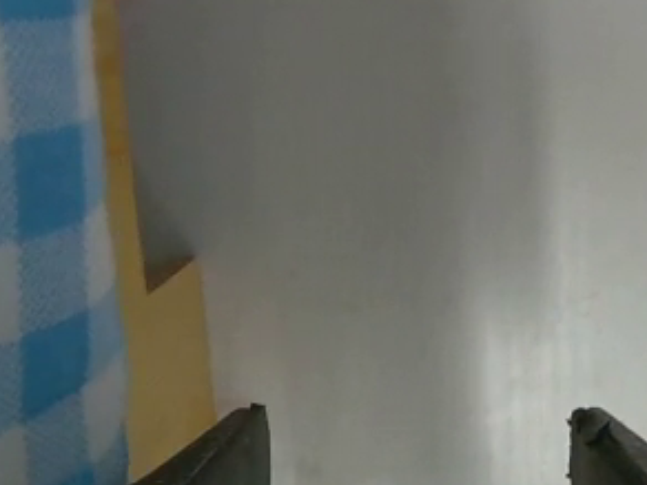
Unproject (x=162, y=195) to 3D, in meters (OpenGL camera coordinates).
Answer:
(-0.041, 0.012, -0.234)

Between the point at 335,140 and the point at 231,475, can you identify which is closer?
the point at 231,475

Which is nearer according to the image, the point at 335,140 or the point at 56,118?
the point at 56,118

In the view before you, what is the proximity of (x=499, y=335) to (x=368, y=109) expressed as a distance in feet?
0.23

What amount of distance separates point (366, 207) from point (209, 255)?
0.145ft

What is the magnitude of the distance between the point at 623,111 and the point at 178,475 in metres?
0.16

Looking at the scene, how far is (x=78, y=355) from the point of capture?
0.12 m

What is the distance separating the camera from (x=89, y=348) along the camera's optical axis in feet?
0.39

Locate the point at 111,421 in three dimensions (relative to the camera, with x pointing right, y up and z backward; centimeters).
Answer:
(-3.0, -2.6, -12.7)

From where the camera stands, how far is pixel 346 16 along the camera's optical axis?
0.22 meters

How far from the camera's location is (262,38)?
22.5 cm

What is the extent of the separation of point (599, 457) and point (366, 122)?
127 mm

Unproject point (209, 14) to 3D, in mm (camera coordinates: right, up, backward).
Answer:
(-28, 56, -226)

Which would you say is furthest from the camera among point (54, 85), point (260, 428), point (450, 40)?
point (450, 40)

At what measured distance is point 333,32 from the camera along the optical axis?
223 mm

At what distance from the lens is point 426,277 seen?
232 millimetres

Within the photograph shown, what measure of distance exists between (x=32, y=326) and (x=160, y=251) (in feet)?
0.42

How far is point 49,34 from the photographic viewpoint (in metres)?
0.10

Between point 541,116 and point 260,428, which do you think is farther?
point 541,116

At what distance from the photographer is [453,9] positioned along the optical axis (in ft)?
0.72

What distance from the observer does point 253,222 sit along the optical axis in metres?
0.23

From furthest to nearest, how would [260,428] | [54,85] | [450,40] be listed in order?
1. [450,40]
2. [260,428]
3. [54,85]

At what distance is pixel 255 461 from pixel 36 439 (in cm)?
3.2
